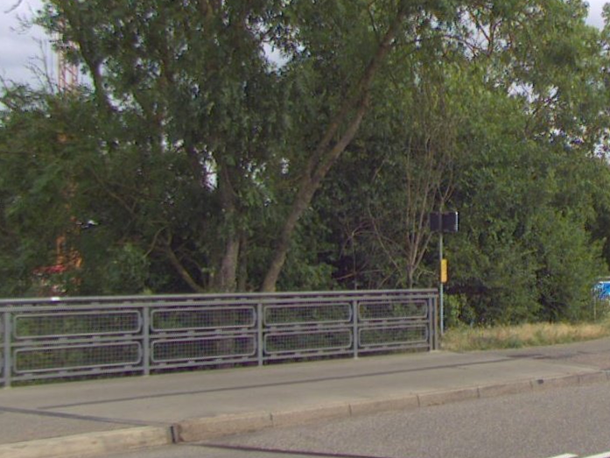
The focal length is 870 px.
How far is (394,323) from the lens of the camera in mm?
14342

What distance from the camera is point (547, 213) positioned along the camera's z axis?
20887mm

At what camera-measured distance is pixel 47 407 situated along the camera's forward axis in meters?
9.40

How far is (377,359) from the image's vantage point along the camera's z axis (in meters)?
13.4

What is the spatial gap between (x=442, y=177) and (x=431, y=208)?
84 centimetres

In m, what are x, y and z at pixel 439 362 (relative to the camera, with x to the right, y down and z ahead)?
(2.06, 1.93, 12.95)

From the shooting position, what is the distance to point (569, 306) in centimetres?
2008

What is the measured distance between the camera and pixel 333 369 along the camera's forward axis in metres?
12.3

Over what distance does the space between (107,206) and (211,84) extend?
5.83 metres

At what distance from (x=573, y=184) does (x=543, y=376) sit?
443 inches

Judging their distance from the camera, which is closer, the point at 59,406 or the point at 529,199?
the point at 59,406

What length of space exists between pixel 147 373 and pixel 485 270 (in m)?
8.57

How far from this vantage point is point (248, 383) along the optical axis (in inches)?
430

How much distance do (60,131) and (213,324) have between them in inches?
146

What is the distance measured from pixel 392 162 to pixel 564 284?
5020 mm

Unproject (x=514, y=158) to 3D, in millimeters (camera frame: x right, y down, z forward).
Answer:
(4889, -1574, 19876)

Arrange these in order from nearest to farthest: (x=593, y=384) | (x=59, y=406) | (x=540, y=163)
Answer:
(x=59, y=406)
(x=593, y=384)
(x=540, y=163)

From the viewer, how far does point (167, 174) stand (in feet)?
48.9

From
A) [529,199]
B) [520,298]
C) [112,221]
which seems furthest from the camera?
[529,199]

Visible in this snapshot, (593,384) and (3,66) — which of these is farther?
(3,66)

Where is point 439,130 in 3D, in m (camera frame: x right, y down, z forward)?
(2.67, -1.87, 16.94)

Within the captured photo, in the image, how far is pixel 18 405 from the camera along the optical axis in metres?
9.61
